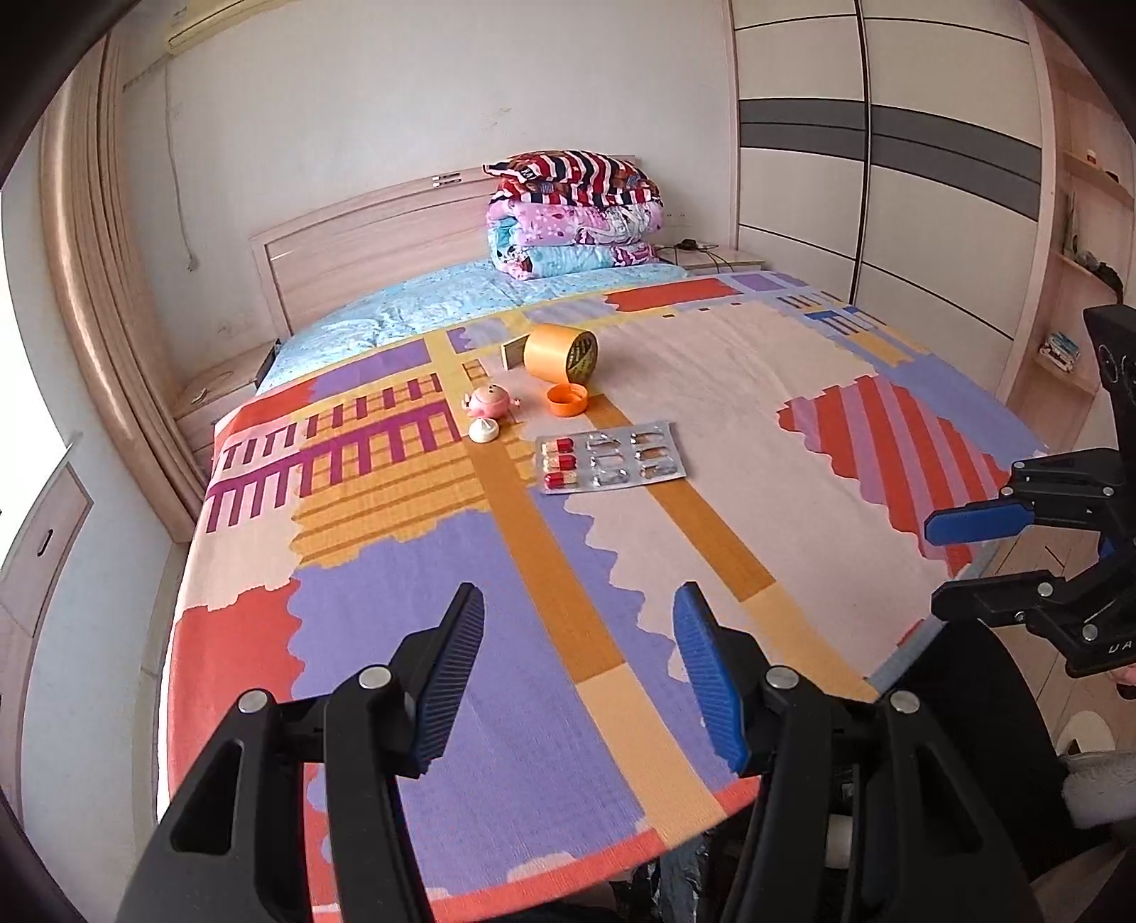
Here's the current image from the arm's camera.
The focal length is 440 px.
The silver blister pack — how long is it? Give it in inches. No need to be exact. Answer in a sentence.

Measured along its longest side, the silver blister pack is about 4 in.

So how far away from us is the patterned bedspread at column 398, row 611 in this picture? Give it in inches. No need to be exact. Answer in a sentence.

The z-distance from the camera to the patterned bedspread is 8 in.

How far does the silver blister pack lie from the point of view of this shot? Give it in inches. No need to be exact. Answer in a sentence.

The silver blister pack has a depth from the camera of 11 in.

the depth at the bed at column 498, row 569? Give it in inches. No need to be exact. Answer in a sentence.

The image puts the bed at a depth of 9 in.

